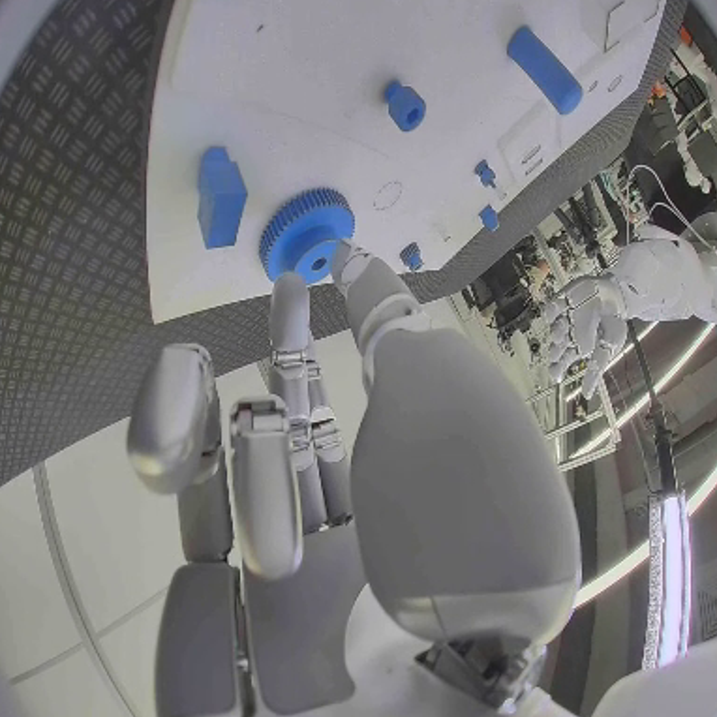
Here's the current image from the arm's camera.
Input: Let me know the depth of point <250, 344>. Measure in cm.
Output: Around 24.5 centimetres.
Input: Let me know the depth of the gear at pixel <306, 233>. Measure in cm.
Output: Around 13.0 centimetres.
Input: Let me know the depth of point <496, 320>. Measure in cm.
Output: Around 188.3 centimetres.
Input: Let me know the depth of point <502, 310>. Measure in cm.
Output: Around 185.0 centimetres.
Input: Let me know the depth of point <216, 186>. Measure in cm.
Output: Around 7.0 centimetres.
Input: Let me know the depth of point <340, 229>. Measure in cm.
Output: Around 14.8 centimetres.
